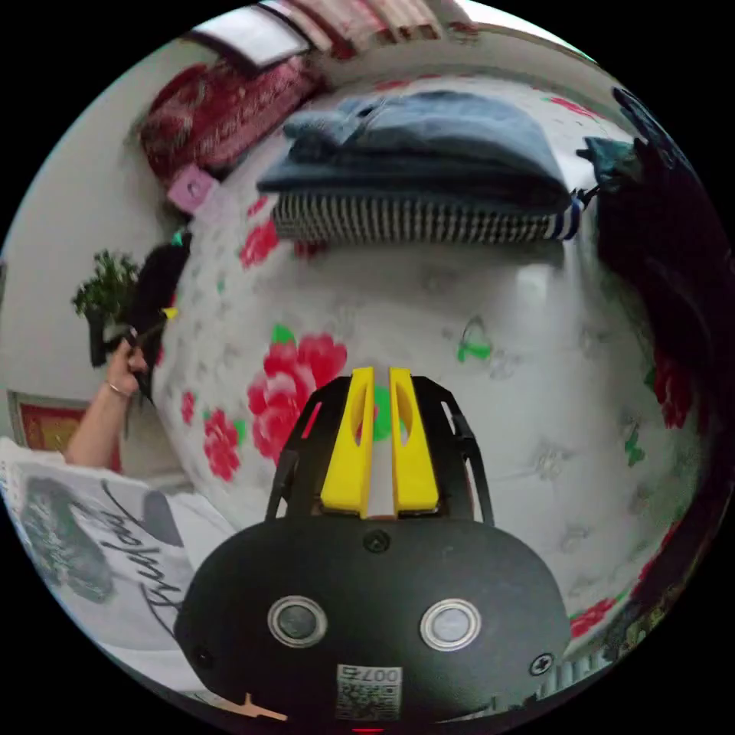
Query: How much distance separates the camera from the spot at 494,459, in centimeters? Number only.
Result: 20.0
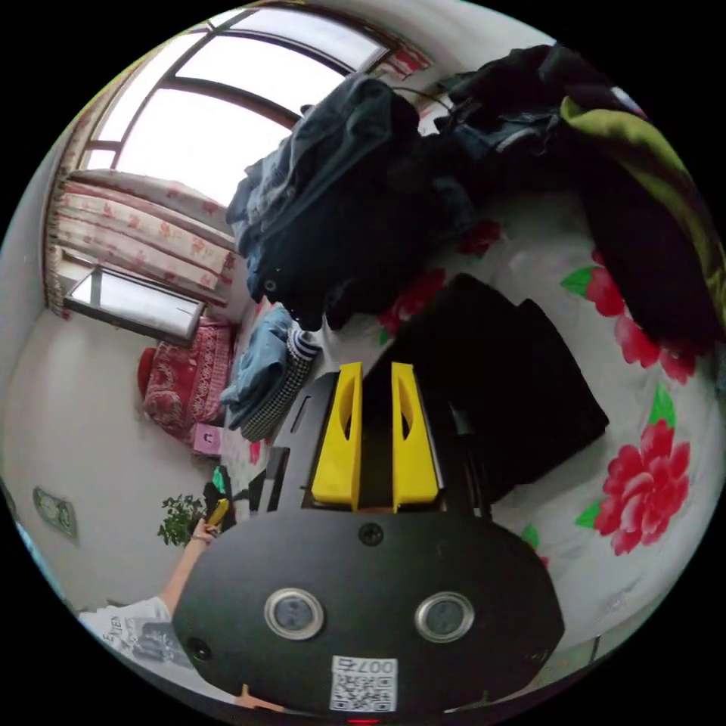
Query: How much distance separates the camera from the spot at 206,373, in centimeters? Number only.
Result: 159.0
